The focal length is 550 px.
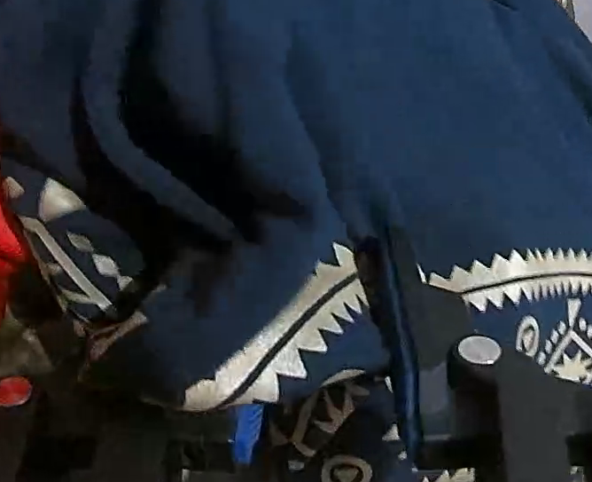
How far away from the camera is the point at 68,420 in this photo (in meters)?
0.075

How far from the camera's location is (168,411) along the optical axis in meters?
0.076

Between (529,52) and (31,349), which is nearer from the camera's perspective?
(31,349)

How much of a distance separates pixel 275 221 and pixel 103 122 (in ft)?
0.113

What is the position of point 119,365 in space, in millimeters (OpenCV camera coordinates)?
(-26, 20, 78)

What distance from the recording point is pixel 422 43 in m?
0.138

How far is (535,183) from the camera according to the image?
15.2 centimetres

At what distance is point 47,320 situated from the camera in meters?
0.122

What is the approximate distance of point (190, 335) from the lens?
79mm

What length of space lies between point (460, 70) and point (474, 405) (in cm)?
10.1

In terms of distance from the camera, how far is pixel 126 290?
0.319 feet

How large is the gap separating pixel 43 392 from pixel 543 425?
7.3 cm

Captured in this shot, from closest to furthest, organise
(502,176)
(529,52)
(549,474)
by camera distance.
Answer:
(549,474) < (502,176) < (529,52)

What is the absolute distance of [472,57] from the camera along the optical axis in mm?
147

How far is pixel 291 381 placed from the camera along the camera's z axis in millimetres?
85

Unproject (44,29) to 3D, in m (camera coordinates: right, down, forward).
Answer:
(-0.045, -0.035, 0.083)

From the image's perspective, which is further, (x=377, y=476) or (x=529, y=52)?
(x=529, y=52)

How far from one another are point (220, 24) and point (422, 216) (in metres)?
0.068

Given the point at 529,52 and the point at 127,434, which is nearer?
the point at 127,434

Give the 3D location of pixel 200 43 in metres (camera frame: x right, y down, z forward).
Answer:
(-0.016, -0.033, 0.086)

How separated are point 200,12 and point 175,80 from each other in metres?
0.013

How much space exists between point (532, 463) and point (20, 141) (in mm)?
95

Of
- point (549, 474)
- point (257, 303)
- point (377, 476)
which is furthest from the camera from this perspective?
point (377, 476)
